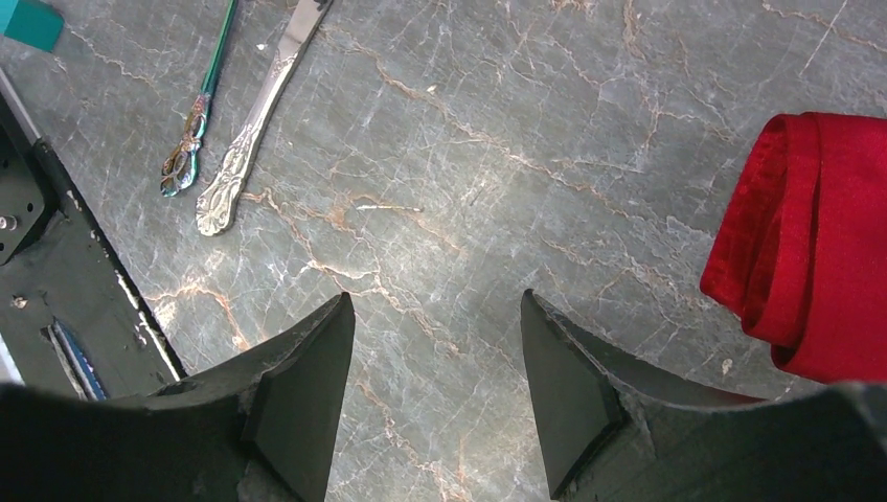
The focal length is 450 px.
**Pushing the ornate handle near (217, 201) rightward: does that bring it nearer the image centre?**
yes

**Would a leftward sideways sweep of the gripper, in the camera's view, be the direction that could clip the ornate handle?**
yes

